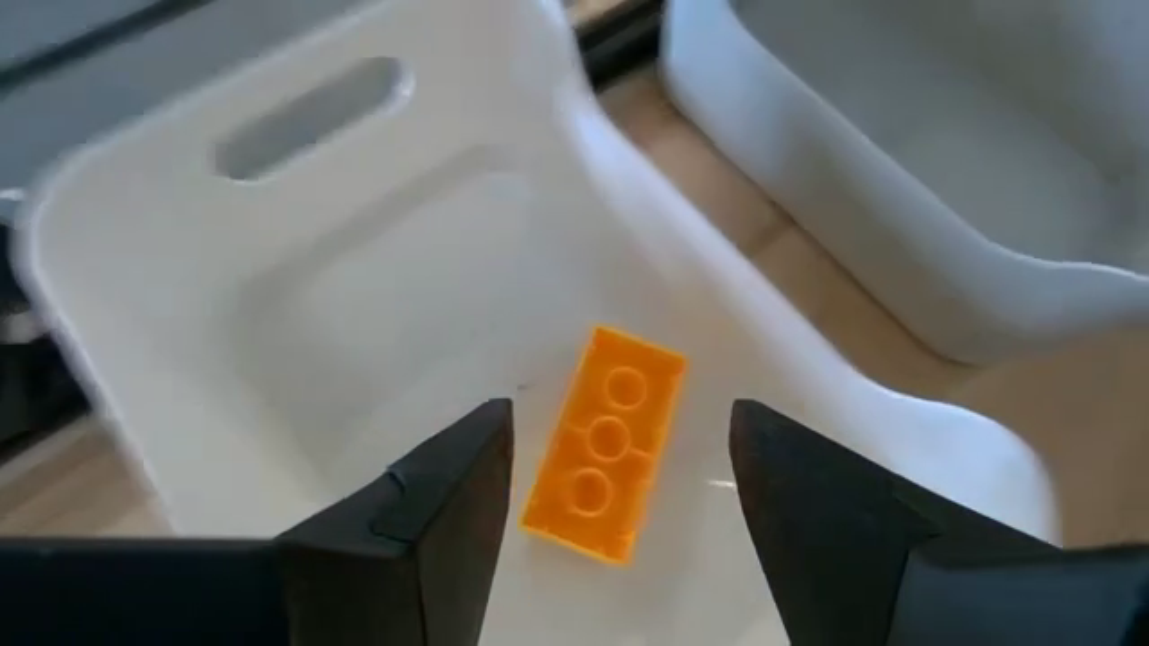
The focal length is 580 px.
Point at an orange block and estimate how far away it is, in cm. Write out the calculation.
Pixel: (607, 444)
Edge pixels: (573, 548), (638, 339)
Span in pixels = √((638 - 573)² + (548 - 339)²) = 219 px
Actual span ≈ 6.4 cm
Distance from the camera = focal length × actual span / span in pixels = 580 × 6.4 / 219 = 16.9 cm
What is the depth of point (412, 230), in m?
0.215
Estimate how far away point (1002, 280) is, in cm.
16.6
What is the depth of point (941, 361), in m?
0.212
